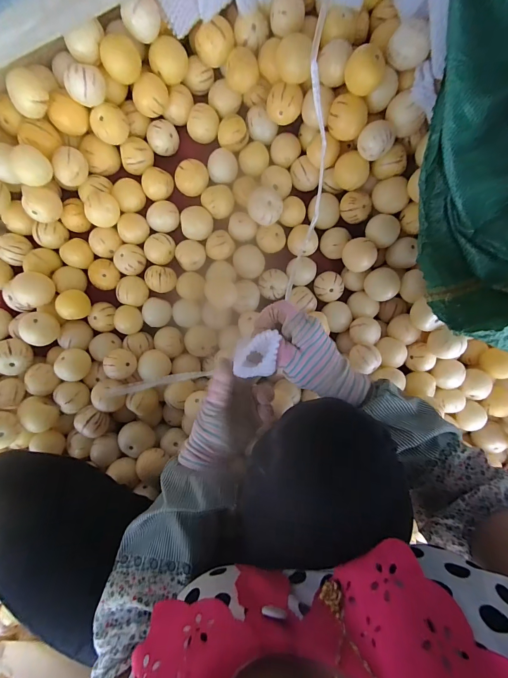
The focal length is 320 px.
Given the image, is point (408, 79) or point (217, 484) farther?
point (408, 79)

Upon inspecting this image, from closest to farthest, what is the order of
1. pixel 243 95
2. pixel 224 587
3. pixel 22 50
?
pixel 224 587
pixel 22 50
pixel 243 95

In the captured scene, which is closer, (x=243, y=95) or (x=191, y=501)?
(x=191, y=501)

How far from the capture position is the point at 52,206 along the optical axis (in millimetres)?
474

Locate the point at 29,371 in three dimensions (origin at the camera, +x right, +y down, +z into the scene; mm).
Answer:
(-336, 48, 479)

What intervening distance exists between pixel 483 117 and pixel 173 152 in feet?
1.368

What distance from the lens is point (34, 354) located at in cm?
50.6

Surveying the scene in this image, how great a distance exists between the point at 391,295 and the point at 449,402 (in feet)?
0.653

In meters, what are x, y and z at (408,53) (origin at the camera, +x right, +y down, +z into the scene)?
(0.189, -0.350, 0.393)

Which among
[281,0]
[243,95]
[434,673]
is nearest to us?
[434,673]

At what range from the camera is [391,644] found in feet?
0.537

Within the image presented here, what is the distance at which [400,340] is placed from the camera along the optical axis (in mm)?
511

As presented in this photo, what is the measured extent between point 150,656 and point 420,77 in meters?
0.611

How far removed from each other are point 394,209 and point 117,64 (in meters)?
0.428

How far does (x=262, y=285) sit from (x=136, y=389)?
0.848ft

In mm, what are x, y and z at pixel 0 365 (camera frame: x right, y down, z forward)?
(-377, 40, 476)

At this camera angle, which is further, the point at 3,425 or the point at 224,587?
the point at 3,425

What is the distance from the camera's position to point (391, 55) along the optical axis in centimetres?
40.2

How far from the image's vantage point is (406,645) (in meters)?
0.160

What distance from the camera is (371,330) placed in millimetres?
504

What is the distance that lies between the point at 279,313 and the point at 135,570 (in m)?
0.294

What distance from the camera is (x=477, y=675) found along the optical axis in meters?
0.148

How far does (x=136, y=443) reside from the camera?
0.503 m
